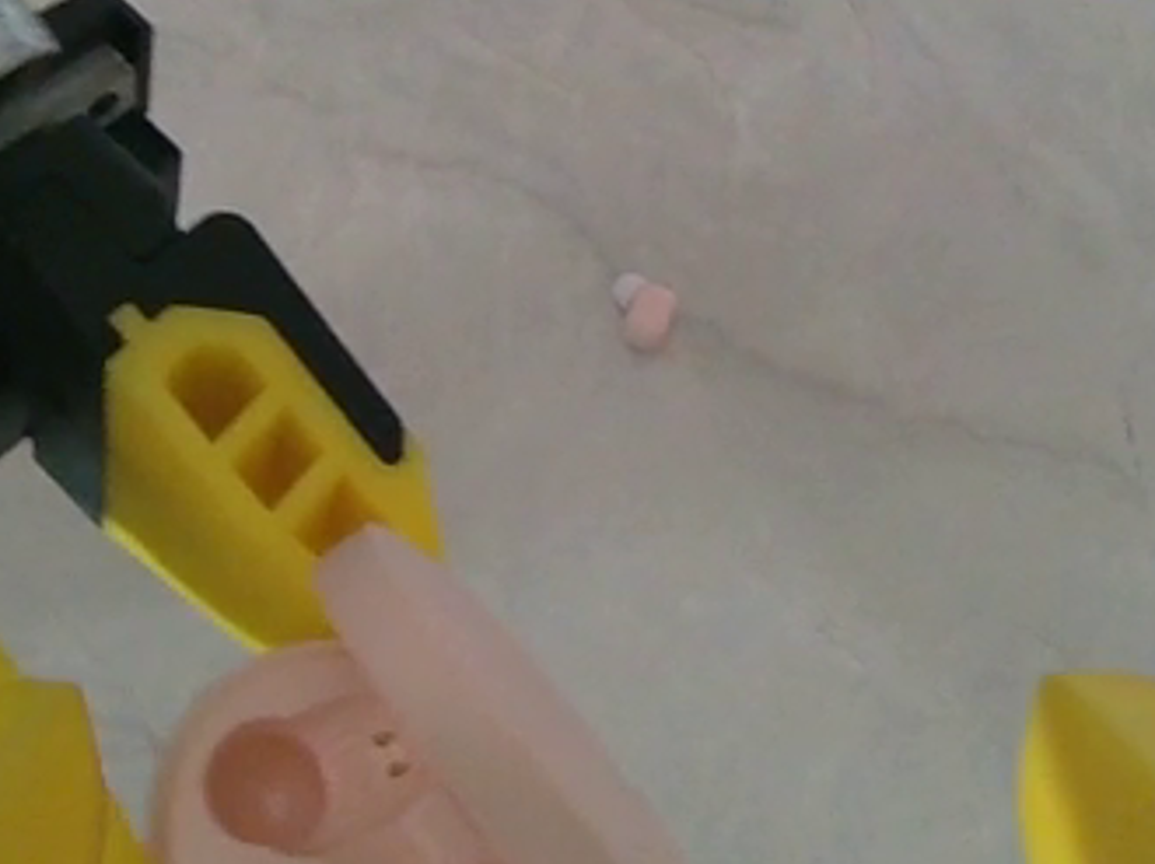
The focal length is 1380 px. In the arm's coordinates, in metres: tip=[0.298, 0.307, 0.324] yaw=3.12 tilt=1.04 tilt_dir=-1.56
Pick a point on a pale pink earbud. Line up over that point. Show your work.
Pale pink earbud: pixel (642, 313)
Spot straight below the gripper: (582, 852)
Gap right in the image ≈ 0.013 m
Gap up in the image ≈ 0.203 m
Image right, in the arm's axes = (cos(yaw), sin(yaw)) = (cos(3.12), sin(3.12)) = (-1.000, 0.022)
Image up, in the arm's axes = (-sin(yaw), cos(yaw)) = (-0.022, -1.000)
Move = gap right × image right + gap up × image up = 0.013 × (-1.000, 0.022) + 0.203 × (-0.022, -1.000) = (-0.017, -0.203) m
Target = tip + move = (0.298, 0.307) + (-0.017, -0.203) = (0.281, 0.104) m
Distance to move = √((-0.017)² + (-0.203)²) = 0.204 m
Already lined up (within 0.02 m)? 0.204 ≥ 0.02, so no
